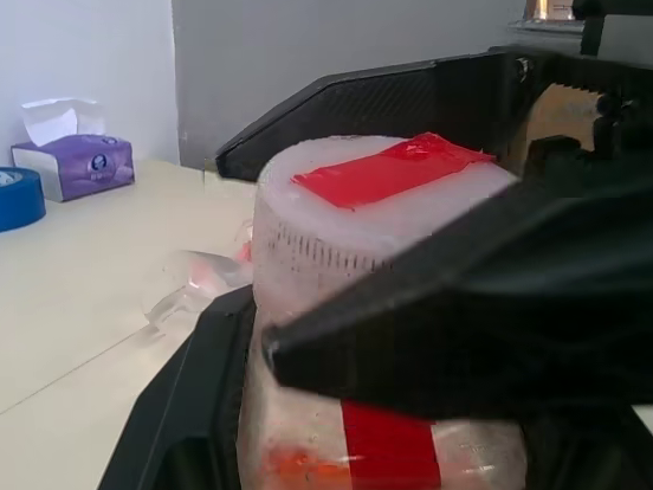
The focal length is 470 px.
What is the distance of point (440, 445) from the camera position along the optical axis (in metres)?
0.065

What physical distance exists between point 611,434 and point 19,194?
0.580 m

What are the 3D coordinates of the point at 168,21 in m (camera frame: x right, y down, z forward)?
(-0.265, -0.375, 0.780)

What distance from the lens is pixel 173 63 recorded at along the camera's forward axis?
0.812 metres

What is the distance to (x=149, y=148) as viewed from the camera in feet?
2.671

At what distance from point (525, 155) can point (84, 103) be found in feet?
2.231

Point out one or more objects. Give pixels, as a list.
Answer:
- wine glass (194, 285)

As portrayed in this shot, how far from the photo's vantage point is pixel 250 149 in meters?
0.085

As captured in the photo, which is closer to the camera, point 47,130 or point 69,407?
point 69,407

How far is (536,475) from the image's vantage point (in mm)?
64

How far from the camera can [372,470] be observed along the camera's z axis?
0.061 m

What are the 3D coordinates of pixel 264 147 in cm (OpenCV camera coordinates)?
(-1.1, -1.8, 8.4)

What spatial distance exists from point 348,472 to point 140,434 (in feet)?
0.091

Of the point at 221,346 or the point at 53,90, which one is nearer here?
the point at 221,346

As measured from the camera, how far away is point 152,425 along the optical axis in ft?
0.198

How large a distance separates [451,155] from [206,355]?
0.158ft

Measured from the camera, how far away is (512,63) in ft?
0.305

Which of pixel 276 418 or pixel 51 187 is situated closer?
pixel 276 418
